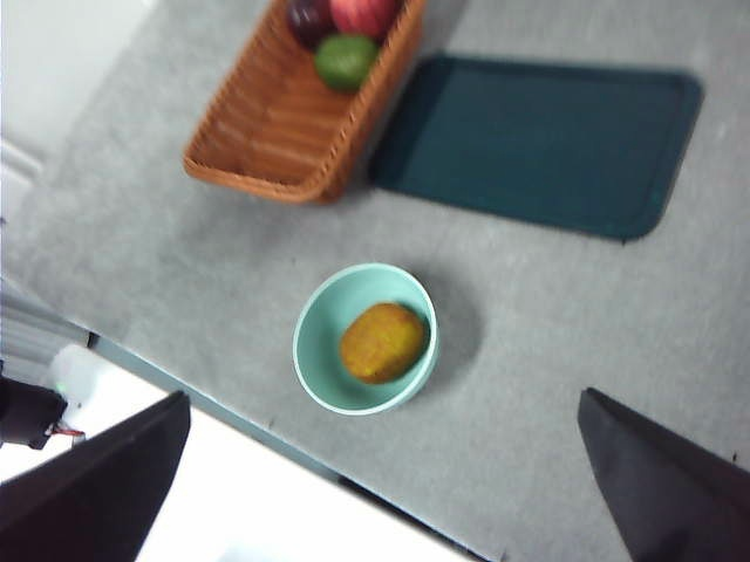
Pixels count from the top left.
the tray at (539, 141) distance along gripper axis: 14.8 inches
the bowl at (322, 340) side relative to gripper (left/right): Left
Aim at the tray at (539, 141) image vertical direction: Up
fingers to the yellowish fruit at (383, 342) forward along the gripper's axis: 10.3 inches
the bowl at (322, 340) ahead of fingertips along the gripper's pointing direction: 11.6 inches
the tray at (539, 141) left or right of hand: Right
